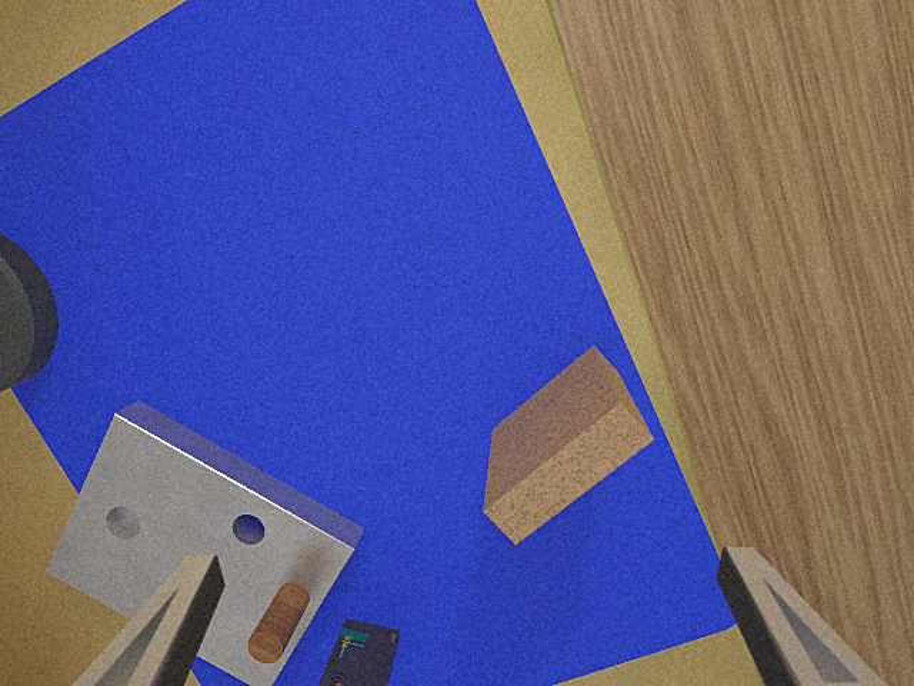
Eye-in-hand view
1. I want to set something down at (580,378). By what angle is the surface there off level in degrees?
90
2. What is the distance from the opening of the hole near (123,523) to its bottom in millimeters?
7
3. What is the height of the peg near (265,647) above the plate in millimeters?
39
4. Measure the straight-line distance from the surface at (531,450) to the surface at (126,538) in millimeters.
236
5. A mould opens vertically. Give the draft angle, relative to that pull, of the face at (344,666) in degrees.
0
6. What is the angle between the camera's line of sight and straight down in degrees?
15
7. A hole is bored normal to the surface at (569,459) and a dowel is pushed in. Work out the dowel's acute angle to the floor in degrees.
89
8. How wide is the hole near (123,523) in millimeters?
20
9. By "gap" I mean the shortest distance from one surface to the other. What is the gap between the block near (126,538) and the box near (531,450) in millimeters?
94
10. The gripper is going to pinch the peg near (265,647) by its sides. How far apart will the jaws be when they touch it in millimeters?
18
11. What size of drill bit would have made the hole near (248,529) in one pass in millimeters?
18
